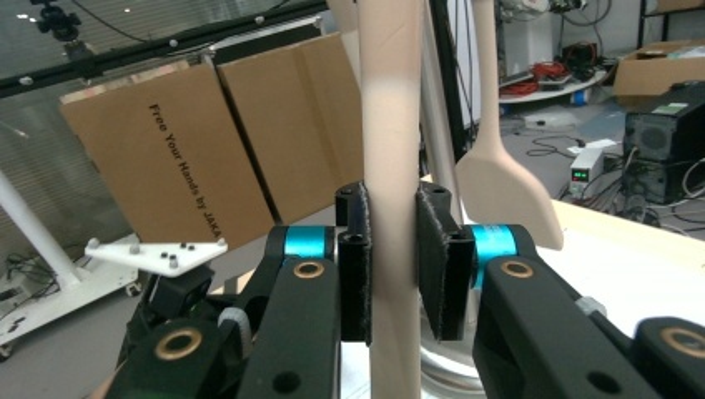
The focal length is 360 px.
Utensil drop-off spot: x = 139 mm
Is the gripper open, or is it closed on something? The gripper is closed on a pale beige handle.
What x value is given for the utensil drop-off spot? The x value for the utensil drop-off spot is 139 mm.
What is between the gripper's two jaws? A pale beige handle.
How much further from the camera does point (519, 42) appear to be than point (354, 334)? Measure in m. Number only. 2.6
If you stretched a string from point (519, 42) straight to the spot at (502, 187), how long would it be? Measure in m. Number only. 2.9
Tell me the distance from the viewpoint to point (544, 137). Measure in m. Number only. 2.2
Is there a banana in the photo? No, there isn't.
Which is closer to where the photo was taken from, the spot at (502, 187) or point (577, 98)? spot at (502, 187)
